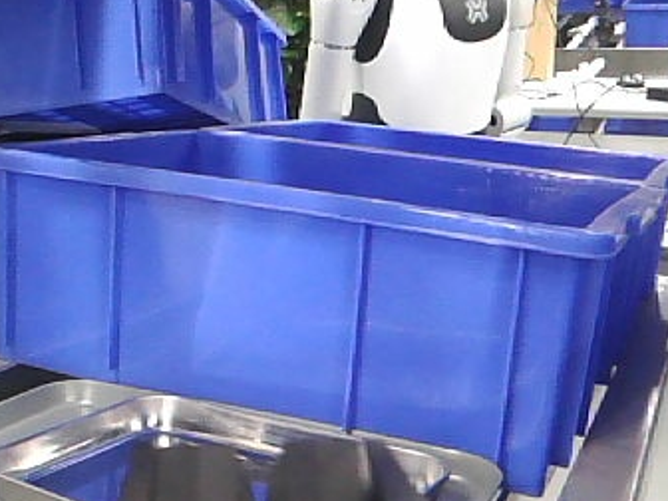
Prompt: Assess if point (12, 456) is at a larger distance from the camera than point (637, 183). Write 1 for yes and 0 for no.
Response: 0

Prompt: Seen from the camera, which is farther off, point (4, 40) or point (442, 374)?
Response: Point (4, 40)

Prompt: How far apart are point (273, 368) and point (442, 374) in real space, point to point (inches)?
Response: 4.7 inches

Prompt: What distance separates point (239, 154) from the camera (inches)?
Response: 40.6 inches

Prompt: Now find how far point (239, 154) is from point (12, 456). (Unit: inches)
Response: 19.3 inches

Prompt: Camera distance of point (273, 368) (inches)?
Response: 27.0 inches

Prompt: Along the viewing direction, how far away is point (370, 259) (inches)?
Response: 25.2 inches

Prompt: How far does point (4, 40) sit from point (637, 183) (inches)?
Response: 25.6 inches

